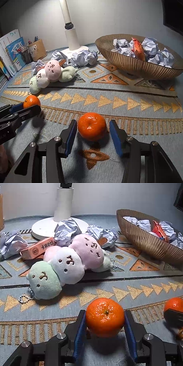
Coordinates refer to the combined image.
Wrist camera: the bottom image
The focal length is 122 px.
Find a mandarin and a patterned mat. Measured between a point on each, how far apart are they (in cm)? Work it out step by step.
Mandarin: at (105, 317), depth ~ 10.1 cm
Patterned mat: at (7, 338), depth ~ 9.5 cm
Difference across the image ~ 11.8 cm
Depth difference = 10.1 - 9.5 = 0.6 cm
Distance = sqrt(difference across the image**2 + depth difference**2) = sqrt(11.8**2 + 0.6**2) = 11.8 cm
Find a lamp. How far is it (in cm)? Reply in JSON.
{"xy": [63, 204], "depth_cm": 26.3}
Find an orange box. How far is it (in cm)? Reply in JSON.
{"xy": [38, 249], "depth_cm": 17.6}
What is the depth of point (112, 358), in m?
0.115
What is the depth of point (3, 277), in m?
0.150
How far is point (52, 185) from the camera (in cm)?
26.5
